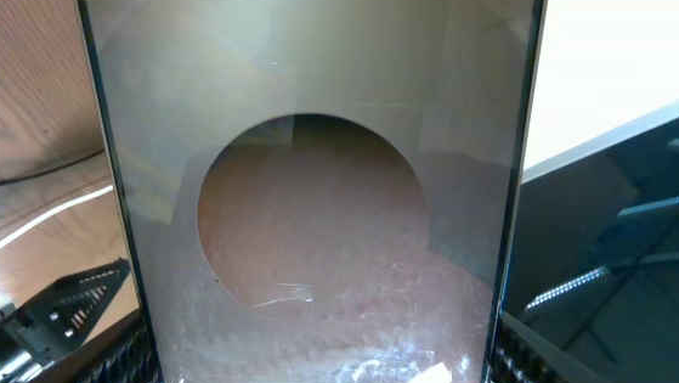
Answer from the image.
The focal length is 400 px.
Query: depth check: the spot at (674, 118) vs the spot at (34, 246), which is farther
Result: spot at (34, 246)
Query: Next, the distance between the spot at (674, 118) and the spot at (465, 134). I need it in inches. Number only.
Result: 19.3
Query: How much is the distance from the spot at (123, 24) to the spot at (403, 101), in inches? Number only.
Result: 2.0
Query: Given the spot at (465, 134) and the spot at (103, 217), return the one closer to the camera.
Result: spot at (465, 134)
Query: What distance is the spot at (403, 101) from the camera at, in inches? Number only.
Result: 2.8
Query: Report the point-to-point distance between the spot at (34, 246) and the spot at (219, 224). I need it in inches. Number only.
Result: 30.0
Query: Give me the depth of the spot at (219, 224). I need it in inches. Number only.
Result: 3.1
